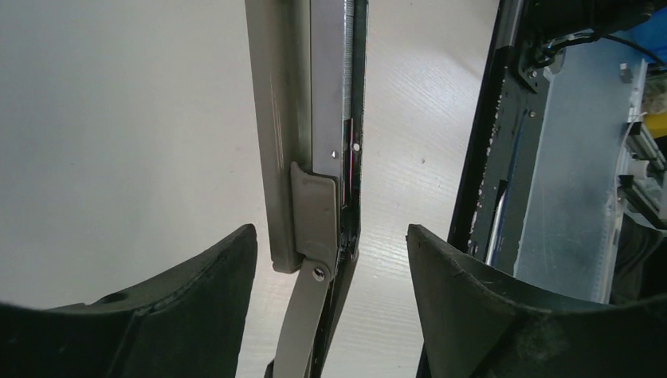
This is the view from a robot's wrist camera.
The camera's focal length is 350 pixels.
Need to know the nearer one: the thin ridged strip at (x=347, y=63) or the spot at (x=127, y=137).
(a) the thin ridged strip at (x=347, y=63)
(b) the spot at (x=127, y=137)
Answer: (a) the thin ridged strip at (x=347, y=63)
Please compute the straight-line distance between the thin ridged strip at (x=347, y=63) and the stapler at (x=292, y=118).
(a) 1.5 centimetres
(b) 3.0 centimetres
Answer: (b) 3.0 centimetres
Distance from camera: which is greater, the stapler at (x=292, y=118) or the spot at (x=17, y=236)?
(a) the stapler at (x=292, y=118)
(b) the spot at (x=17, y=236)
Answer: (b) the spot at (x=17, y=236)
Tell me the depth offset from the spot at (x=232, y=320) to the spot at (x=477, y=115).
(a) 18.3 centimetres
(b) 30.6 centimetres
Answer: (b) 30.6 centimetres
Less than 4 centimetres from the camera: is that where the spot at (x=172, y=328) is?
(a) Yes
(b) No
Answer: (b) No
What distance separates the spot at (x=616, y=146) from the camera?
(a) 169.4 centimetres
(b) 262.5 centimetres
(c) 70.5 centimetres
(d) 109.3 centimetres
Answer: (c) 70.5 centimetres
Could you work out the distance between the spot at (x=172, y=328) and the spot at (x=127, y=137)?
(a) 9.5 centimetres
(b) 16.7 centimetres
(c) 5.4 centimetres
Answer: (b) 16.7 centimetres
